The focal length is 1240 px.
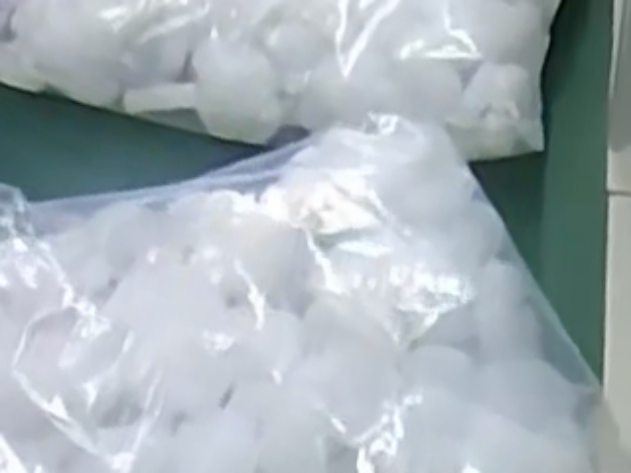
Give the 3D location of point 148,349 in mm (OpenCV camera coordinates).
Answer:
(-51, 34, 384)

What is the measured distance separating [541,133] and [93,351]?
0.646 ft

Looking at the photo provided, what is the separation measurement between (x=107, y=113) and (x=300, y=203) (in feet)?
0.46

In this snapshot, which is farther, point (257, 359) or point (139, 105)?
point (139, 105)

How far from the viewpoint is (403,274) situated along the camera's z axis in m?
0.41

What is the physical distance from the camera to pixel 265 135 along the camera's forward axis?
52.9 cm

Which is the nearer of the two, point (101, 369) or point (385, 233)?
point (101, 369)

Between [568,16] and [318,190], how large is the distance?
0.21m

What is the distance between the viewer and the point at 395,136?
47.4cm

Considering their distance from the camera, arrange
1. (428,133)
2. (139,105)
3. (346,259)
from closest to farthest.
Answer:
(346,259) → (428,133) → (139,105)

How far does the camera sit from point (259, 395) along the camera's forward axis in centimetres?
38.4

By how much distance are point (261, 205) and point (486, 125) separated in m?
0.10

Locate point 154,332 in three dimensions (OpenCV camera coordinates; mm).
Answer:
(-50, 29, 387)

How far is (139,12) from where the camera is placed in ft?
1.73

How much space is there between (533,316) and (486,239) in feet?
0.10

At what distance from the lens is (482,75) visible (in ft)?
1.63

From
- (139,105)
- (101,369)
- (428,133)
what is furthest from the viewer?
(139,105)

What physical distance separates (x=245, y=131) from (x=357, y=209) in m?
0.11

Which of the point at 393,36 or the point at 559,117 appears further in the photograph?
the point at 559,117

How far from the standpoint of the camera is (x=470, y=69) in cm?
49.8

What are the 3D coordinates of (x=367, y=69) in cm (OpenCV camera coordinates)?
(2.2, -6.9, 51.2)

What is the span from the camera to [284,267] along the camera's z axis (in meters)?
0.42

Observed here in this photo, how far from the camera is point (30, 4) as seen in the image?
1.810 ft
